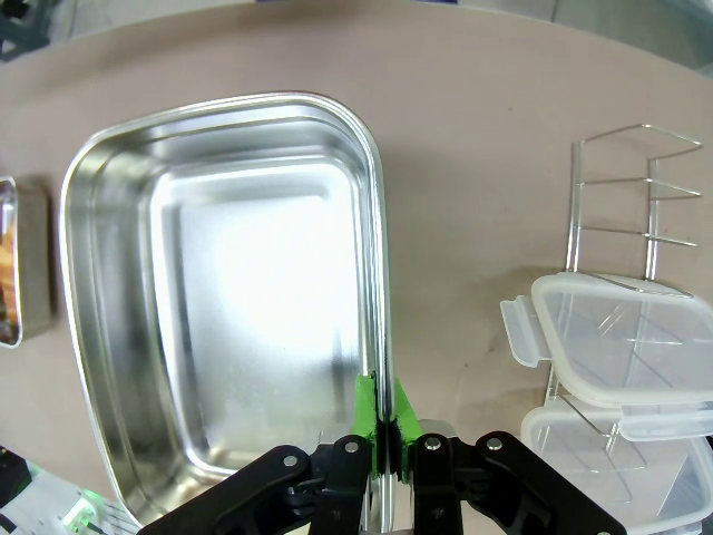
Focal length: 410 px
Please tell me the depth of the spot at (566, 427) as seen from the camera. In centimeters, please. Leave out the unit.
31.3

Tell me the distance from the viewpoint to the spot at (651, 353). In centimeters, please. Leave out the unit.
28.5

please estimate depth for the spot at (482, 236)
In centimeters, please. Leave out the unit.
30.4

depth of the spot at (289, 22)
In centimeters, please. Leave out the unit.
30.5

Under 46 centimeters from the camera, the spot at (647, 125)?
yes

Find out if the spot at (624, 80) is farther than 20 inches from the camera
no

